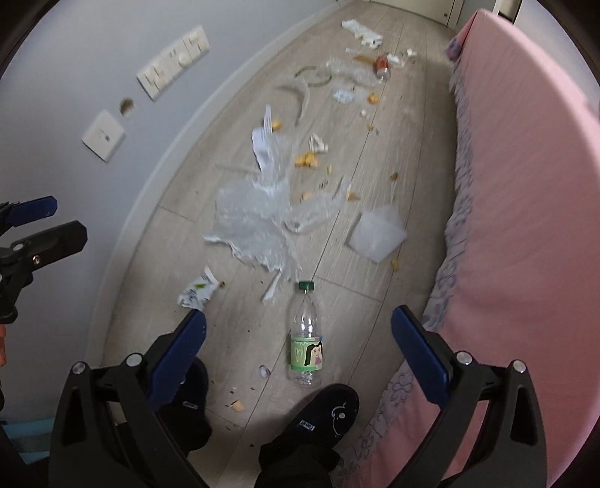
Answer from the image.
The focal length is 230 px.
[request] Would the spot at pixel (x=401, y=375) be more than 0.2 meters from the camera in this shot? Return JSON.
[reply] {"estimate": true}
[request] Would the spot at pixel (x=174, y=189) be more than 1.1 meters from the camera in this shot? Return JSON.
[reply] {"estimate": false}
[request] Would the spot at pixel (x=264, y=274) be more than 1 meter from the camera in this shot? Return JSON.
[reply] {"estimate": false}
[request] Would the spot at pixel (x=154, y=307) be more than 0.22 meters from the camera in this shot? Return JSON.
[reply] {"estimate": true}
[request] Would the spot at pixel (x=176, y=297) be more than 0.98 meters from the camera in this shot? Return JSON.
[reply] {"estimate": false}
